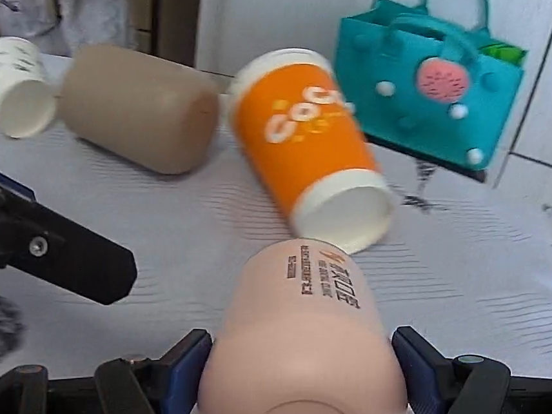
in the photo, does the orange cup located at column 295, row 128 have to go down or up to get to the pink cup located at column 302, row 384?
[A] down
[B] up
[A]

The pink cup located at column 302, row 384 is the goal; which way does the teal felt bag located at column 431, row 88 move relative to the camera: farther or closer?
[A] farther
[B] closer
[B]

Imagine someone sliding the teal felt bag located at column 431, row 88 over to the pink cup located at column 302, row 384. Right or left, in the image?
[A] left
[B] right
[A]

width of the orange cup located at column 295, row 128 more than 10 cm?
[A] Yes
[B] No
[B]

In comparison to the white printed paper cup located at column 4, row 70, how is the teal felt bag located at column 431, row 88 placed relative to the camera: farther or closer?
[A] farther
[B] closer
[A]

If the white printed paper cup located at column 4, row 70 were picked up and set down at the teal felt bag located at column 431, row 88, which way would it have moved across the image: left or right?
[A] right
[B] left
[A]

From the camera's view, does the orange cup located at column 295, row 128 sit to the right or to the left of the white printed paper cup located at column 4, row 70?
[A] left
[B] right
[B]

